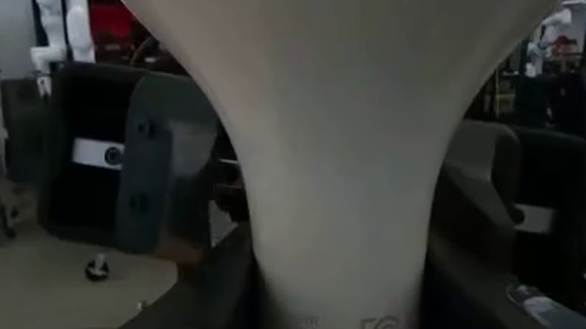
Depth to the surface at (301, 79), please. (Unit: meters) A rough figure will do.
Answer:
The surface at (301, 79) sits 0.07 meters from the camera.
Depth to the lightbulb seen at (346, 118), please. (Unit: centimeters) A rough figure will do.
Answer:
The lightbulb seen at (346, 118) sits 7 centimeters from the camera.
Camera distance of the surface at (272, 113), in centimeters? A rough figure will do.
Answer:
From where the picture was taken, the surface at (272, 113) is about 7 centimeters away.
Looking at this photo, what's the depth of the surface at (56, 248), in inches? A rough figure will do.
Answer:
From the viewpoint of this photo, the surface at (56, 248) is 118 inches away.
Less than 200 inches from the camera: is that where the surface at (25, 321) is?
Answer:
Yes
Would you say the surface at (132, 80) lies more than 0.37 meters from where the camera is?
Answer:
No
